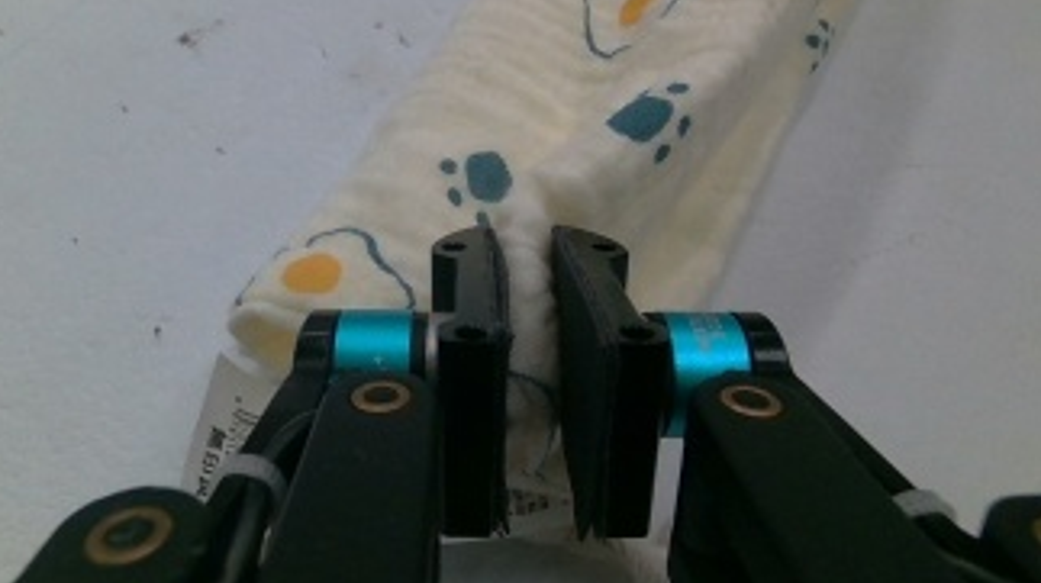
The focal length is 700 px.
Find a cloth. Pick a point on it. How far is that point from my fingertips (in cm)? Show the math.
Where the fingertips would meet: at (514, 300), depth ≈ 11.4 cm
Cloth: at (594, 114), depth ≈ 16.1 cm
Ahead = object depth - fingertip depth = 16.1 - 11.4 = 4.7 cm
Right of the fingertips ≈ 2.2 cm
Down from the fingertips ≈ -4.0 cm
Straight-line distance = √(ahead² + right² + down²) = √(4.7² + 2.2² + (-4.0)²) = 6.6 cm
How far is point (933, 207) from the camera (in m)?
0.146
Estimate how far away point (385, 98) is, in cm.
17.2
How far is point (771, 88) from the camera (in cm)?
16.7
